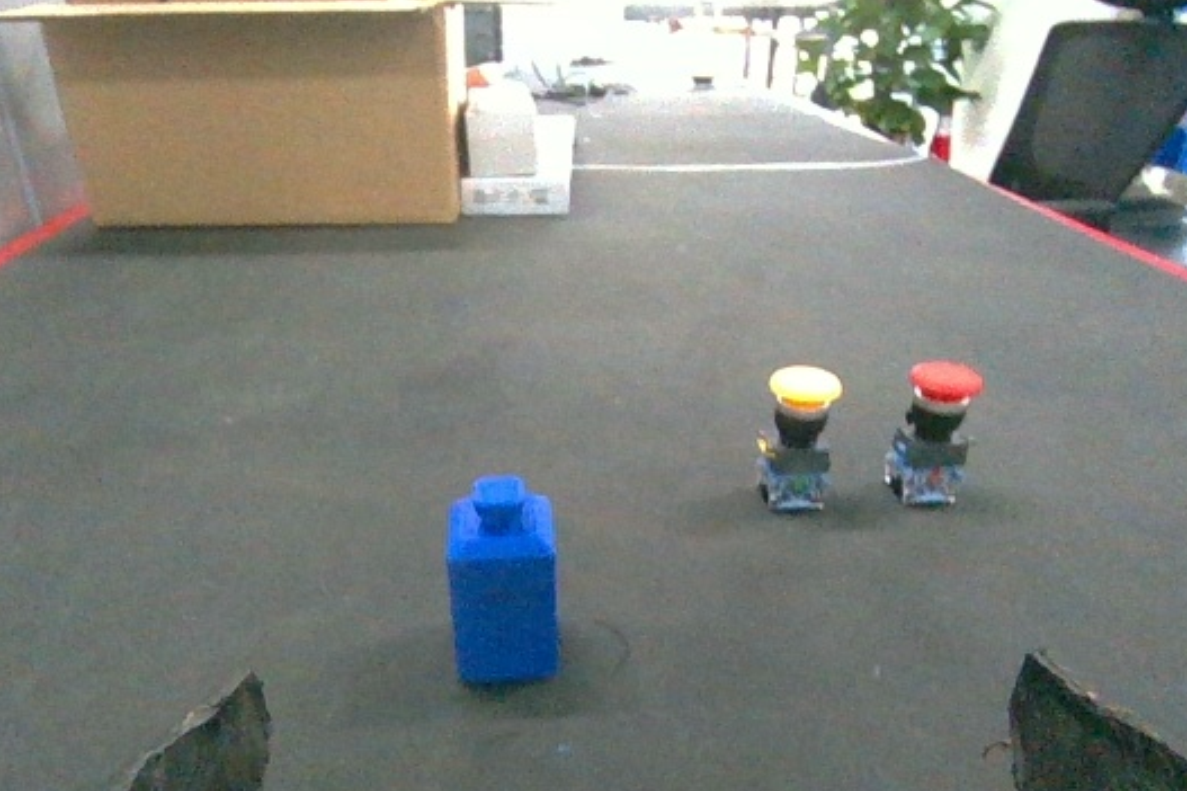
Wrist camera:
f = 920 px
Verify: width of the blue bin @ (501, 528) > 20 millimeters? yes
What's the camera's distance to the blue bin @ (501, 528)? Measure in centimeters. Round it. 39 centimeters
